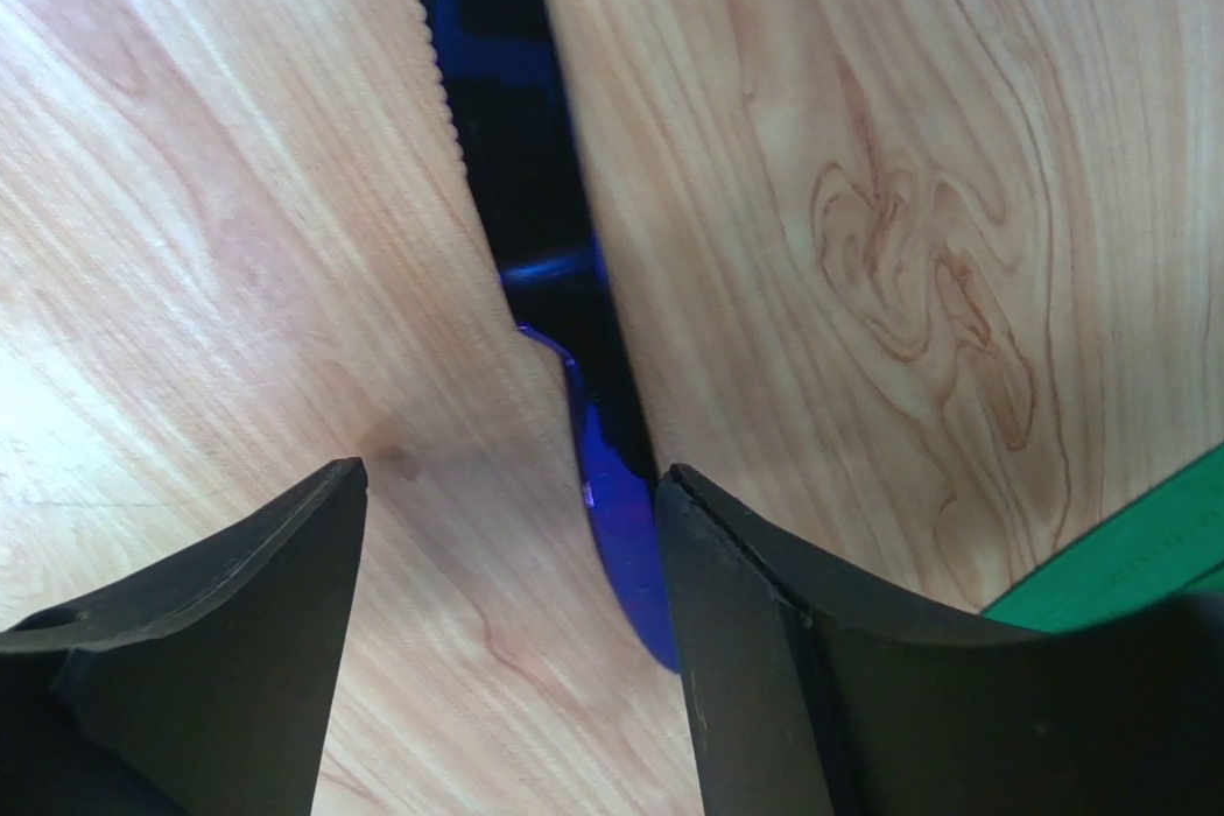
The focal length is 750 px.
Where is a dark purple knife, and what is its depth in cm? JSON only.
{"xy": [479, 27], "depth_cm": 11.6}
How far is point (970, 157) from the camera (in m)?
0.131
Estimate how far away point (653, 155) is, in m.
0.129
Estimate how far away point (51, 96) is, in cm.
11.9
